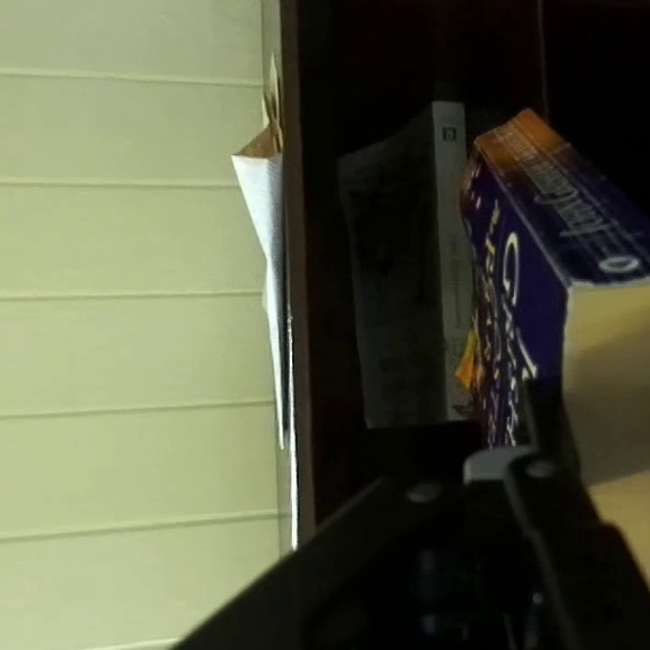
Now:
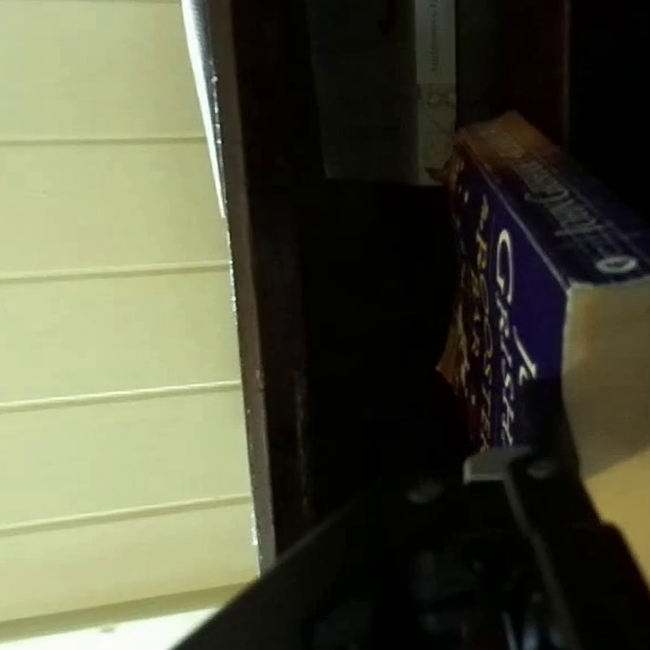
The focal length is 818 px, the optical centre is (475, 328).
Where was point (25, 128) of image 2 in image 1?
[114, 399]
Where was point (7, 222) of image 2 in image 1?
[89, 480]
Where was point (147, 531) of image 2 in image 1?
out of view
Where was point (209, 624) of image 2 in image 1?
on the gripper
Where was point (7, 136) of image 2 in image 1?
[99, 406]
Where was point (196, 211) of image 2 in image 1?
[253, 465]
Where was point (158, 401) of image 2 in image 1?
out of view
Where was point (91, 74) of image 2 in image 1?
[174, 353]
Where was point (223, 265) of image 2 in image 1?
[274, 514]
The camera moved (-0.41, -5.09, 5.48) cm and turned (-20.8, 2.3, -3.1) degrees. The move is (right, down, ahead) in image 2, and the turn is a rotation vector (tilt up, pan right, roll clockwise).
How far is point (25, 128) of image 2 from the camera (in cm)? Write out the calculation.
Match in image 1: (114, 399)
Lens distortion: small
Without the rotation = (114, 399) rotated by (20.8, -2.3, 3.1) degrees = (63, 72)
Shift in y = 72 - 128 = -56 px
Pixels from centre = 72 - 328 = -256 px
Depth = (focal length * move down - pixels from centre * move ahead) / shift = (818 * (-5.09) - (-256) * 5.48) / (-56) = (-4163.62 - (-1402.88)) / (-56) = -2760.74 / (-56) = 49.3 cm
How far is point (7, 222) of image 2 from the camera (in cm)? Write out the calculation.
Match in image 1: (89, 480)
Lens distortion: small
Without the rotation = (89, 480) rotated by (20.8, -2.3, 3.1) degrees = (47, 157)
Shift in y = 157 - 222 = -65 px
Pixels from centre = 157 - 328 = -171 px
Depth = (focal length * move down - pixels from centre * move ahead) / shift = (818 * (-5.09) - (-171) * 5.48) / (-65) = (-4163.62 - (-937.08)) / (-65) = -3226.54 / (-65) = 49.6 cm
